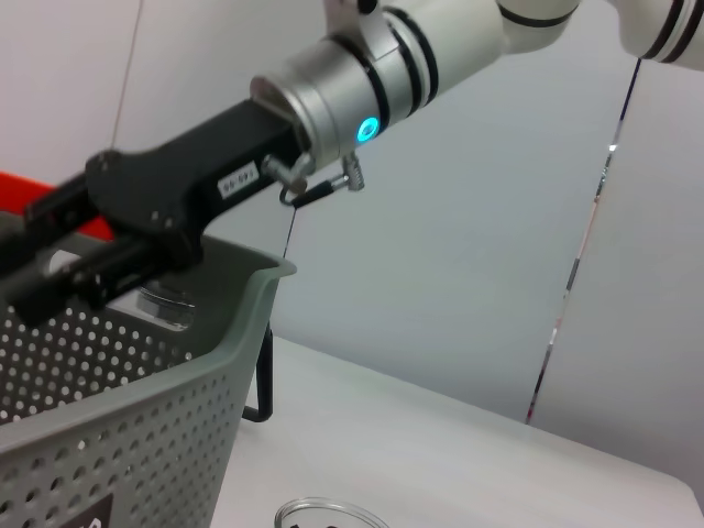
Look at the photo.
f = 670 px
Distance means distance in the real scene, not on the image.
point-to-point distance the point at (366, 413)–the point at (629, 198) - 432 mm
distance between the pale grey wall at (484, 220) and the point at (342, 410) - 339 mm
the point at (342, 410) depth (from camera) - 718 mm
depth at the pale grey wall at (484, 220) - 897 mm
nearer of the point at (629, 198) and the point at (455, 480) - The point at (455, 480)
depth reading for the point at (188, 408) - 289 mm
the point at (366, 413) distance to camera - 734 mm
